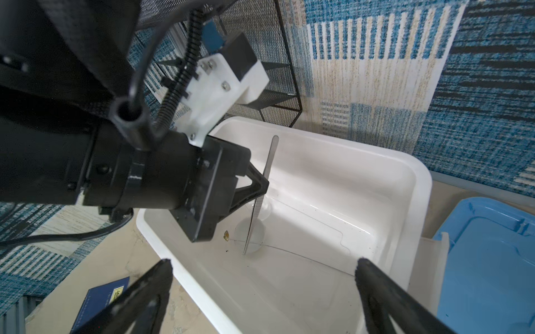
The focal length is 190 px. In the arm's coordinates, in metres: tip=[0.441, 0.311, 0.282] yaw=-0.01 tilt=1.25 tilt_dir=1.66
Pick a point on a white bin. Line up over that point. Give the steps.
White bin: at (376, 156)
Going straight down, the gripper lands at: (314, 328)
Error right in the image ≈ 0.115 m
Error up in the image ≈ 0.130 m
Image right, in the arm's axes = (cos(yaw), sin(yaw)) = (cos(-0.01), sin(-0.01)) = (1.000, -0.010)
Image up, in the arm's axes = (-sin(yaw), cos(yaw)) = (0.010, 1.000)
Move = error right · image right + error up · image up = 0.115 · (1.000, -0.010) + 0.130 · (0.010, 1.000) = (0.116, 0.129) m
Goal = tip + move = (0.441, 0.311) + (0.116, 0.129) = (0.557, 0.440) m
Distance to move = √(0.116² + 0.129²) = 0.173 m
Lined up already (within 0.02 m)? 0.173 ≥ 0.02, so no
